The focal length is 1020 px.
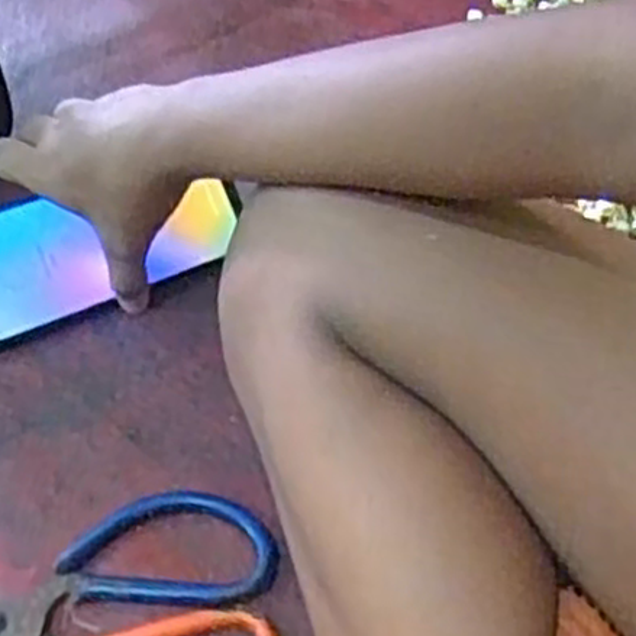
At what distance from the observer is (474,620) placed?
1.306 ft

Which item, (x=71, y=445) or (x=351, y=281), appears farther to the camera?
(x=71, y=445)

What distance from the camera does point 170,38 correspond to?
0.763 m

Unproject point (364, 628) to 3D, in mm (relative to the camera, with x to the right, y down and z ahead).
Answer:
(18, 116, 410)

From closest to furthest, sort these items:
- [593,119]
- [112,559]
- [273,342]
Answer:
[593,119]
[273,342]
[112,559]

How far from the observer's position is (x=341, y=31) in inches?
30.90

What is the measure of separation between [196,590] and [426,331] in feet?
0.595

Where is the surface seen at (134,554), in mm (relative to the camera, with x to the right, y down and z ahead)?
(-90, 114, 534)

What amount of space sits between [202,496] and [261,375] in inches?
4.39

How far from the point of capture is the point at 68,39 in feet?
2.530

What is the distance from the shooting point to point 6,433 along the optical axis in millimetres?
571

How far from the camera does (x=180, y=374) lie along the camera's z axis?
597 millimetres

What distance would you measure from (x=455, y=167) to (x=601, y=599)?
185 mm

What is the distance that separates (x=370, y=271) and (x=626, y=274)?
4.41 inches

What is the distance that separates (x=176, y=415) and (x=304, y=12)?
0.370m

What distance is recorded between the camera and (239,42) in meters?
0.775

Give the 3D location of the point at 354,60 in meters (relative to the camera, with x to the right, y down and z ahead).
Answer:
(0.015, -0.109, 0.423)

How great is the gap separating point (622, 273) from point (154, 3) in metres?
0.492

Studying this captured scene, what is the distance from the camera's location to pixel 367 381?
0.434 meters

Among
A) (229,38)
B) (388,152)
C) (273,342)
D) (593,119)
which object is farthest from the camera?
(229,38)

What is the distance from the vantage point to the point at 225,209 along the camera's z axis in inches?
24.06

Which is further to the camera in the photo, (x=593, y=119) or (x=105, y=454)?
(x=105, y=454)
